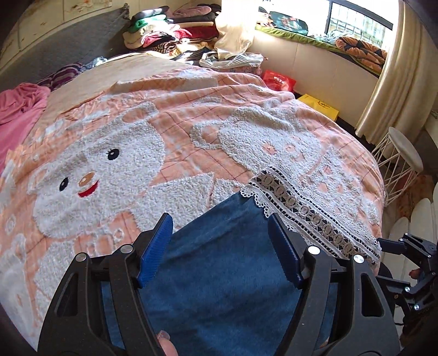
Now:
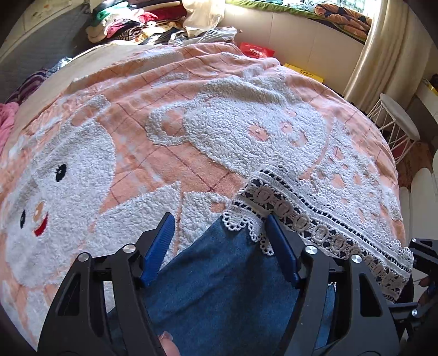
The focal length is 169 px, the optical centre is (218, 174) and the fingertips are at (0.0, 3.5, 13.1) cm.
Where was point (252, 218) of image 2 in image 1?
[259, 192]
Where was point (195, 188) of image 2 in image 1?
[224, 177]
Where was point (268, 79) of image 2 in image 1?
[282, 111]
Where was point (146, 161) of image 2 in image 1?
[189, 157]
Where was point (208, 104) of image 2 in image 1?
[236, 125]
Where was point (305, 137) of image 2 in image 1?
[303, 156]
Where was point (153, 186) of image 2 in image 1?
[194, 173]
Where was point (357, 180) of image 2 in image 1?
[340, 189]
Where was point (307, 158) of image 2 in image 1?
[302, 170]
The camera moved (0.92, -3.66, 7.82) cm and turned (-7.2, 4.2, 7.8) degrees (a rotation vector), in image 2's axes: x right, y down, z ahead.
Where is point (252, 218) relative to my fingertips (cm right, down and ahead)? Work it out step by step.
Match in image 1: (259, 192)
Lens distortion: small
Without the rotation = (259, 192) rotated by (7.2, -4.2, -7.8) degrees = (247, 166)
Shift in y = 166 − 218 = -52 px
Pixels from centre = 166 − 174 = -8 px
Depth = (focal length × move down − pixels from centre × move ahead) ÷ shift = (169 × (-3.66) − (-8) × 7.82) ÷ (-52) = (-618.54 − (-62.56)) ÷ (-52) = -555.98 ÷ (-52) = 10.7 cm
Right of the camera = (x − centre x) × depth ÷ focal length = (252 − 218) × 10.7 ÷ 169 = 2.2 cm
Down from the camera = (y − centre y) × depth ÷ focal length = (218 − 174) × 10.7 ÷ 169 = 2.8 cm
From the fingertips = (right, down, depth) − fingertips = (2.2, 2.8, 10.7) − (0.0, 3.5, 13.1) = (2.2, -0.7, -2.4) cm
Would closing now pinch that exact spot? maybe
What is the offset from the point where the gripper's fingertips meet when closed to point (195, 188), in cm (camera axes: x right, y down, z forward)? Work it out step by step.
Match in image 1: (224, 177)
Lens distortion: small
Without the rotation = (224, 177) rotated by (7.2, -4.2, -7.8) degrees = (211, 156)
Shift in y = 156 − 188 = -32 px
Pixels from centre = 156 − 174 = -18 px
Depth = (focal length × move down − pixels from centre × move ahead) ÷ shift = (169 × (-3.66) − (-18) × 7.82) ÷ (-32) = (-618.54 − (-140.76)) ÷ (-32) = -477.78 ÷ (-32) = 14.9 cm
Right of the camera = (x − centre x) × depth ÷ focal length = (195 − 218) × 14.9 ÷ 169 = -2.0 cm
Down from the camera = (y − centre y) × depth ÷ focal length = (188 − 174) × 14.9 ÷ 169 = 1.2 cm
From the fingertips = (right, down, depth) − fingertips = (-2.0, 1.2, 14.9) − (0.0, 3.5, 13.1) = (-2.0, -2.3, 1.8) cm
Would closing now pinch that exact spot? no
